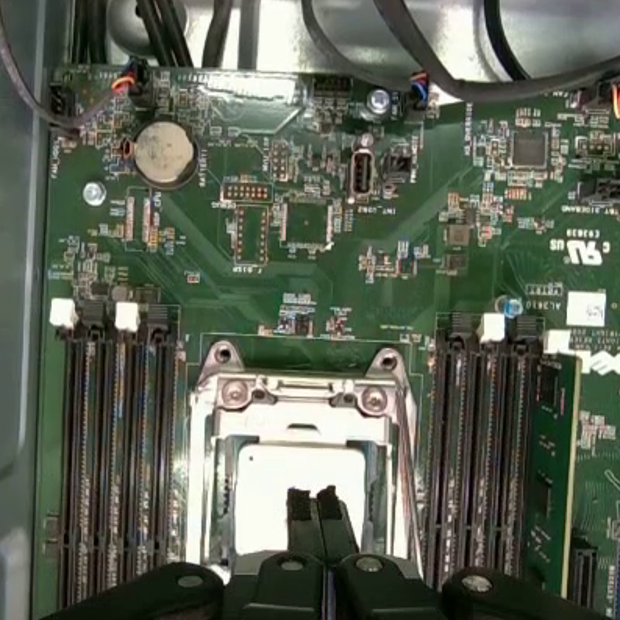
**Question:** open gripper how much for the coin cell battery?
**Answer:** 20 millimetres

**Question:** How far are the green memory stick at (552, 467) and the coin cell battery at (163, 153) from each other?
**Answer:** 160 millimetres

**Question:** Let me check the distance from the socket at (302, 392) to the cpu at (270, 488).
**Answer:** 33 millimetres

